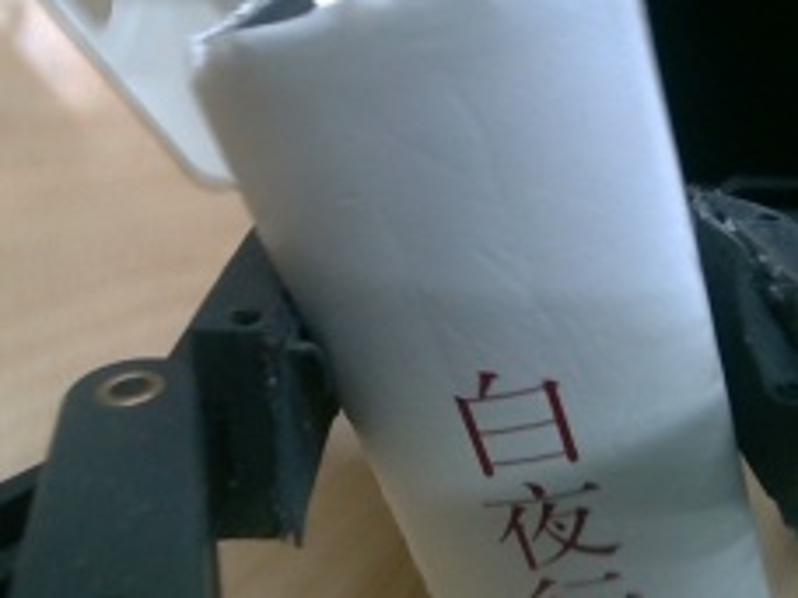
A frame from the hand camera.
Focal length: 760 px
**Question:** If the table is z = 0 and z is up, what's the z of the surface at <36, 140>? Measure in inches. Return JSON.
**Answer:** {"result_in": 0.0}

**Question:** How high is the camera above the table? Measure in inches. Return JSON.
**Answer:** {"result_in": 7.3}

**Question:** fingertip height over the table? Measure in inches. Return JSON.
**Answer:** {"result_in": 5.0}

